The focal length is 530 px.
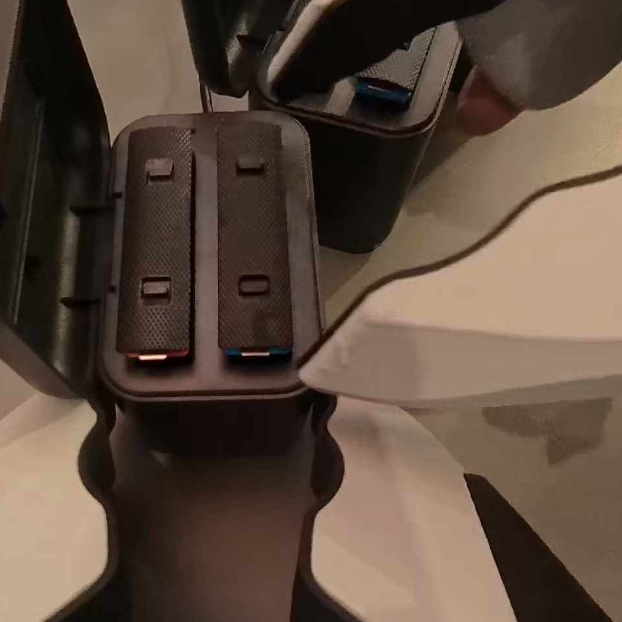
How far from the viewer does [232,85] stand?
14.4cm

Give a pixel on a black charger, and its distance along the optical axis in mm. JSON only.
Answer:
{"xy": [204, 391], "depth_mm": 101}

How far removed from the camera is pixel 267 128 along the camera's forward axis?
129 millimetres

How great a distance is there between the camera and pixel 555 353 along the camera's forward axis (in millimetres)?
69

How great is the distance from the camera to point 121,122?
20.1 cm

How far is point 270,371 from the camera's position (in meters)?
0.10

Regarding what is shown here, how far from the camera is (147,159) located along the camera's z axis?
0.398 ft

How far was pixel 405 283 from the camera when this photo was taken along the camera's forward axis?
0.08 meters

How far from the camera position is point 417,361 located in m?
0.08

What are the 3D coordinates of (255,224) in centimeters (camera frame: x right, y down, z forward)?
(-1.4, -1.7, 11.5)

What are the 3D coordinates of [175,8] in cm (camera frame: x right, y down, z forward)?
(-6.0, -11.9, 23.4)
